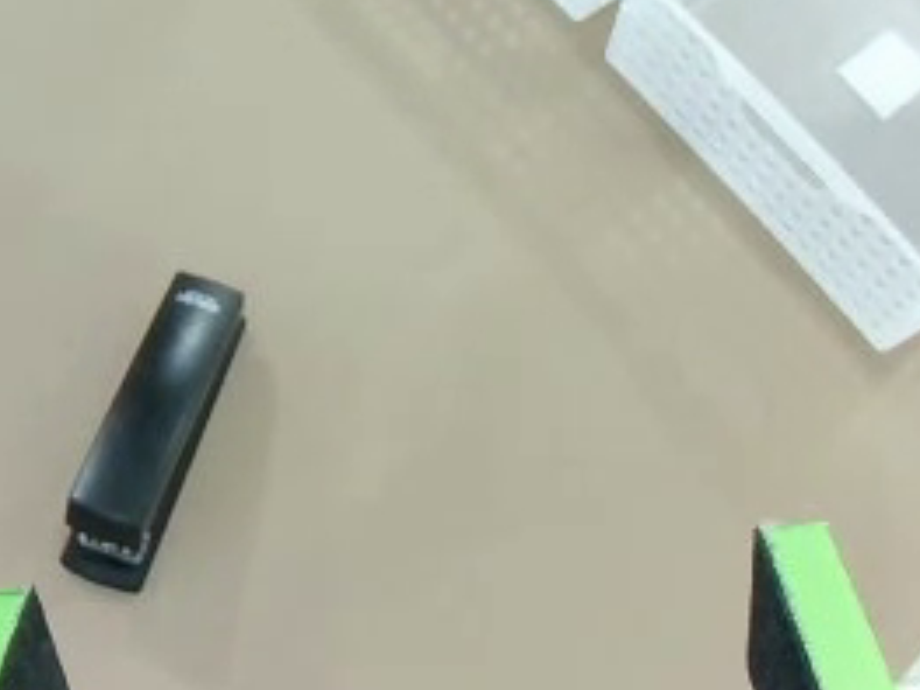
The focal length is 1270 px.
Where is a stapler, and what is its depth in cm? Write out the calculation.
Pixel: (159, 432)
Opposite edges: (90, 580), (209, 277)
Size in pixels = √((209 - 90)² + (580 - 277)²) = 326 px
Physical size ≈ 12.2 cm
Distance from the camera = focal length × physical size / size in pixels = 1270 × 12.2 / 326 = 47.5 cm
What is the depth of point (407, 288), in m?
0.531
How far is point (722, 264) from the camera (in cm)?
54.8
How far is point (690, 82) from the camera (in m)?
0.544
